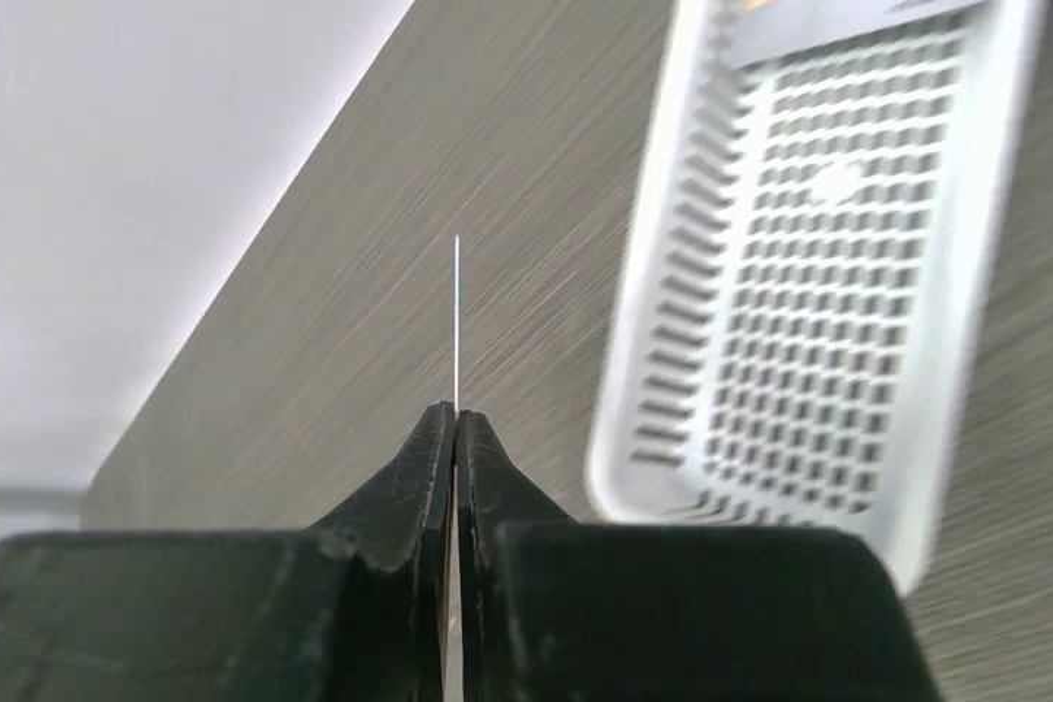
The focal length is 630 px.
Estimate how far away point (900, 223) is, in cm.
20.7
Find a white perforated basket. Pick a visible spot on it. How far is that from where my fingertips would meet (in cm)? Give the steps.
Where the fingertips would meet: at (452, 425), depth ~ 14.9 cm
White perforated basket: at (829, 154), depth ~ 22.7 cm
Ahead = object depth - fingertip depth = 22.7 - 14.9 = 7.8 cm
Right of the fingertips ~ 13.5 cm
Down from the fingertips ~ -8.9 cm
Total distance = sqrt(ahead**2 + right**2 + down**2) = sqrt(7.8**2 + 13.5**2 + (-8.9)**2) = 18.0 cm
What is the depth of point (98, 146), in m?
0.526
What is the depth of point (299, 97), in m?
0.536
